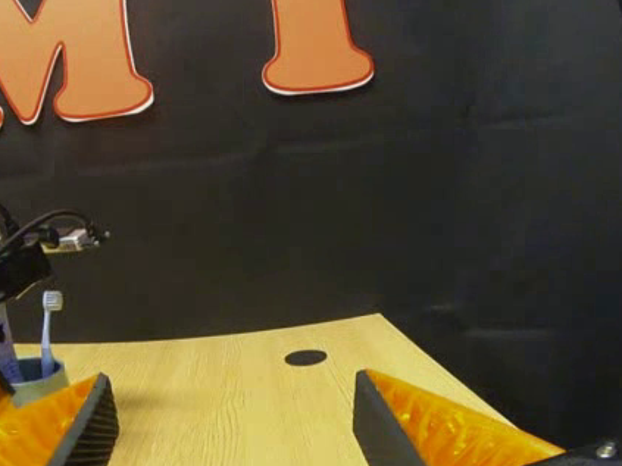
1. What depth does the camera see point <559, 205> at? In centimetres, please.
65.8 centimetres
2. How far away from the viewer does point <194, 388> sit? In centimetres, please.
47.9 centimetres
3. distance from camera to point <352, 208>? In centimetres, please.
64.9 centimetres
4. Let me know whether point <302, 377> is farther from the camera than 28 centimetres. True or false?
true
